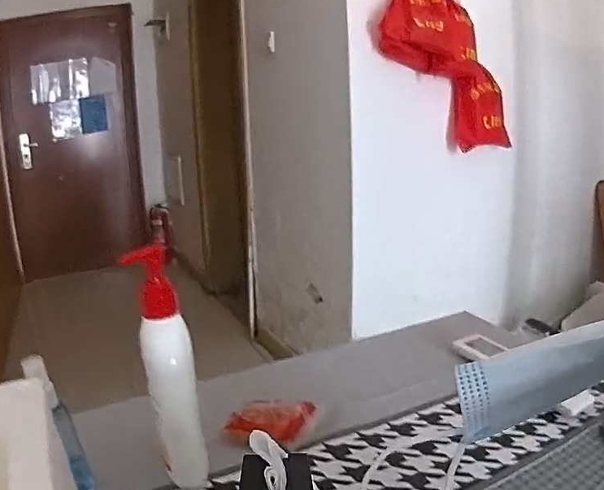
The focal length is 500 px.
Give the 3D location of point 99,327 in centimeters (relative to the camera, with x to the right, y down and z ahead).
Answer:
(-111.5, 42.6, 257.5)

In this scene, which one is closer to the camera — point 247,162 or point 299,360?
point 299,360

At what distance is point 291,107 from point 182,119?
154.1 centimetres

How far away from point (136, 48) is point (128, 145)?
2.504 feet

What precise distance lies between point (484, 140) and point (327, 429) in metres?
1.331

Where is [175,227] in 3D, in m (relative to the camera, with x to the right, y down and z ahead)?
(-0.908, -0.138, 3.567)

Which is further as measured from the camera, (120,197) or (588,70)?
(120,197)

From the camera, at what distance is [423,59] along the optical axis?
1401 mm

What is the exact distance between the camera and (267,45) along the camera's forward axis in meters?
1.831

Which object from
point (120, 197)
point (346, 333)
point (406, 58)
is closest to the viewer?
point (406, 58)

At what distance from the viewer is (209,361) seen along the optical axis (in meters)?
2.155

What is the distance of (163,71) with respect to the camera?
3.367m

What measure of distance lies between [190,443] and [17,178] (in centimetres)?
357.1

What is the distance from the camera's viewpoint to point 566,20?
173.6cm

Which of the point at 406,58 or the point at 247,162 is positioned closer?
the point at 406,58

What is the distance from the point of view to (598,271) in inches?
85.82

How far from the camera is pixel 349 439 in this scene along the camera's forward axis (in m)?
0.434

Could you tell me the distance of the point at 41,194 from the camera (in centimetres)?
335.4

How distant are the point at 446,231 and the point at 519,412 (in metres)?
1.547

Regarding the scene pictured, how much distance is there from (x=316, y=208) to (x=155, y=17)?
261.4cm

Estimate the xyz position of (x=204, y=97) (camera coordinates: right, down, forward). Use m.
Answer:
(-0.525, -0.839, 2.679)

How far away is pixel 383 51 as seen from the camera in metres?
1.382

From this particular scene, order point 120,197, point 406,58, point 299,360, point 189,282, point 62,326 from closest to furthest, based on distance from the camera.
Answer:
point 299,360 → point 406,58 → point 62,326 → point 189,282 → point 120,197
